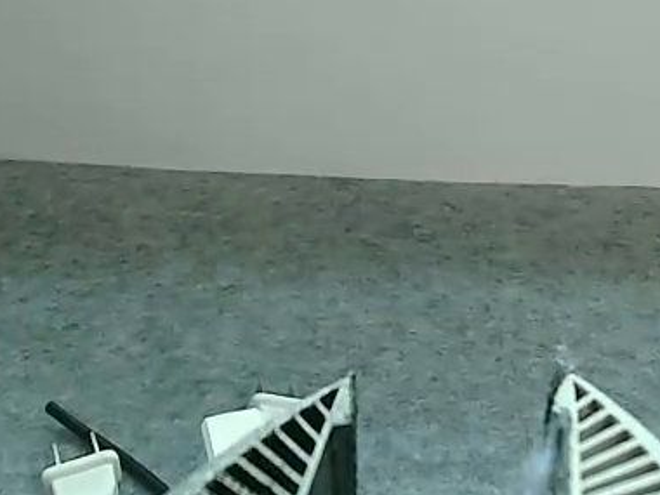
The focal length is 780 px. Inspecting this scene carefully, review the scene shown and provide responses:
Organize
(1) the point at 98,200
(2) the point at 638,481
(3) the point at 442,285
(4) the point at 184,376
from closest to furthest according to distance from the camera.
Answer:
1. (2) the point at 638,481
2. (4) the point at 184,376
3. (3) the point at 442,285
4. (1) the point at 98,200

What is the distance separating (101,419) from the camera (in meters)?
0.29

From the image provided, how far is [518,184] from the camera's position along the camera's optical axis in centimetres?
46.2

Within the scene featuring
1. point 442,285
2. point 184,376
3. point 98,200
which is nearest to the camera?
point 184,376

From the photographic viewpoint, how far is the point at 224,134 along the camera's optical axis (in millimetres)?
465

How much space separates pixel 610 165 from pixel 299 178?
0.19 m

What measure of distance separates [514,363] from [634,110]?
19.8 cm

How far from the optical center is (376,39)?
430 millimetres

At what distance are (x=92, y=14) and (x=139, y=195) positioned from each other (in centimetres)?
9.7

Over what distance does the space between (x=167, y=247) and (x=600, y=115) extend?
251 mm

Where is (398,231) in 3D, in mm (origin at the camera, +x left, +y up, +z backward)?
(-36, 8, -414)

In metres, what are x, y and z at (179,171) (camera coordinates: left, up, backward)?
(0.088, 0.045, -0.474)

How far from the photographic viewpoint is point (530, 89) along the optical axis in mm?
439

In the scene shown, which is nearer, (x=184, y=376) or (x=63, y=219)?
(x=184, y=376)

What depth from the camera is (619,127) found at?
447 millimetres

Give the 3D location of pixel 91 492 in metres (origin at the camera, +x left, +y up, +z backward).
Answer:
(0.075, -0.078, -0.254)

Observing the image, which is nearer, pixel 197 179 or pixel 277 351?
pixel 277 351

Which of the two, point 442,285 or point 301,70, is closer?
point 442,285

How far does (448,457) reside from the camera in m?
0.28

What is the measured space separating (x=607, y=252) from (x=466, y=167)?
10.6 centimetres

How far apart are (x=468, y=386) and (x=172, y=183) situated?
8.71 inches

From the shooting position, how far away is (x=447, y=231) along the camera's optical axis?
1.361ft

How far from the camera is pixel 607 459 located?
102mm
